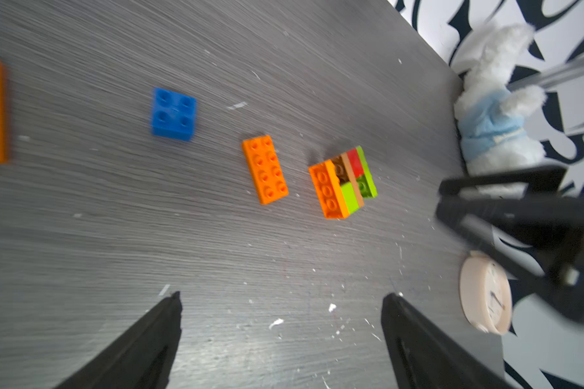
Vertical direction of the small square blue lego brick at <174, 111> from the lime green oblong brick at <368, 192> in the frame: up
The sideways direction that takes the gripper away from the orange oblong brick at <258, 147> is right.
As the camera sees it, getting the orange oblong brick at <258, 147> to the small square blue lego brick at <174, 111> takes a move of 0.066 meters to the left, 0.021 meters up and 0.044 meters back.
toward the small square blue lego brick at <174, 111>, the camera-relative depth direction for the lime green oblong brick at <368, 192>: closer
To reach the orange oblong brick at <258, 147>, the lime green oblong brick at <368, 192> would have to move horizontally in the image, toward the left.
